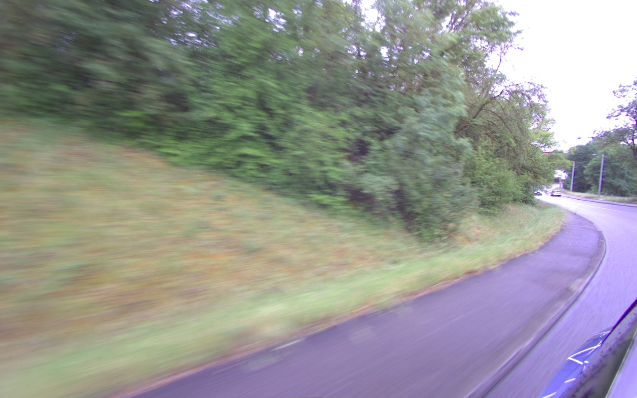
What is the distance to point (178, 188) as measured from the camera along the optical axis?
6.60 metres

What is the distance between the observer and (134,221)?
5.25 m

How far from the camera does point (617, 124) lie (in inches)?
1806

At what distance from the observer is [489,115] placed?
17.5m

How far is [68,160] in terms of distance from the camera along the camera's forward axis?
244 inches

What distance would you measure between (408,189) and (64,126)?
8.99 m

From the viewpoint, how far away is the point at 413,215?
9628mm

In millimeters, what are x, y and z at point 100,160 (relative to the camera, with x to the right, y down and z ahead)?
(-4282, -675, 6598)

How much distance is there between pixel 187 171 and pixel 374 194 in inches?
173

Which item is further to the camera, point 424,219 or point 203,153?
point 424,219

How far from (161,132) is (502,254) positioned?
8411mm

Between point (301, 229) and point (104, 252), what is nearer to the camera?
point (104, 252)

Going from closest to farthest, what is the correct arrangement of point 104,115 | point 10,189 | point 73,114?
1. point 10,189
2. point 73,114
3. point 104,115

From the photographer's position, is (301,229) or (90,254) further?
(301,229)

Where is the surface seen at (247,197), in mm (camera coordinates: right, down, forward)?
(-1493, 54, 7299)

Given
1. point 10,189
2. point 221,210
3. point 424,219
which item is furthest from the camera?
point 424,219

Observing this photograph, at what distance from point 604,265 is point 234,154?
339 inches

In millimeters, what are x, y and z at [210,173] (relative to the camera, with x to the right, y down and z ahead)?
(-2390, -477, 7603)

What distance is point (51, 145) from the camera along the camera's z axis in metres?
6.39

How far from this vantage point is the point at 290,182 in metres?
8.40

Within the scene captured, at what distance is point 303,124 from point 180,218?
11.0ft

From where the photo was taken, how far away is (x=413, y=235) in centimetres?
881

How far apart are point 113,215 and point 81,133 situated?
10.7ft
